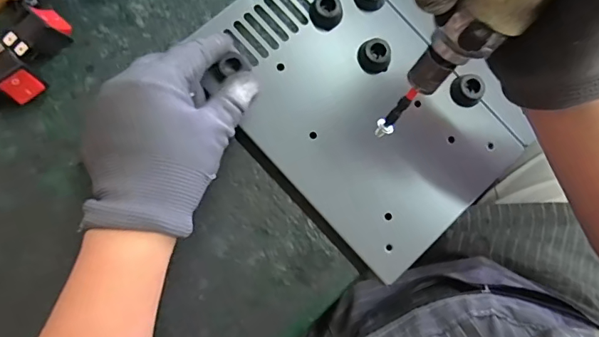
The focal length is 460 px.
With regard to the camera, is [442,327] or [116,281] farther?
[442,327]

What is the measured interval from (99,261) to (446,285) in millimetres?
294

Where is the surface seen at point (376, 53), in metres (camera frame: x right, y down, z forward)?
(0.058, -0.085, 0.335)

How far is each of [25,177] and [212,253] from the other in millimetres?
141

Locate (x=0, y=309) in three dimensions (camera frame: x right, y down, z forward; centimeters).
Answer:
(-20.1, 9.5, 32.3)

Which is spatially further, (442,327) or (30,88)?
(442,327)

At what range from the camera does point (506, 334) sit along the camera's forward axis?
1.147 feet

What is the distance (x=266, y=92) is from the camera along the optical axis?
0.33m

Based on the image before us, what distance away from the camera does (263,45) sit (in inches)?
13.37

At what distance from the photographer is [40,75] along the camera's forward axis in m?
0.34

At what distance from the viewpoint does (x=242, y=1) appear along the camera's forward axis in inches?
13.53

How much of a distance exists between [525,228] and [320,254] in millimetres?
279

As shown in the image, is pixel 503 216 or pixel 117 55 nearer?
pixel 117 55

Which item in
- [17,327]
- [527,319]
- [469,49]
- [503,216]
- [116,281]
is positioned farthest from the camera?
[503,216]

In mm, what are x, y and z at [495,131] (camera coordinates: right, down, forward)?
(147, -28, 333)

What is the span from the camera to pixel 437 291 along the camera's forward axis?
412 mm

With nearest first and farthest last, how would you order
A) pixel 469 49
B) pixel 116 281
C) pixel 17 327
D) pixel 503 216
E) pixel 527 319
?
pixel 469 49 → pixel 116 281 → pixel 17 327 → pixel 527 319 → pixel 503 216

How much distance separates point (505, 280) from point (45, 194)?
0.39 meters

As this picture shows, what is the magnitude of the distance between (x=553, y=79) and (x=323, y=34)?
0.18m

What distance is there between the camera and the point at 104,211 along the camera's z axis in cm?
26.2

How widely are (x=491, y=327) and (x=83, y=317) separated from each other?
288 millimetres

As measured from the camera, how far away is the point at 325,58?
1.119 feet

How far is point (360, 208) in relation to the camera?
329 mm
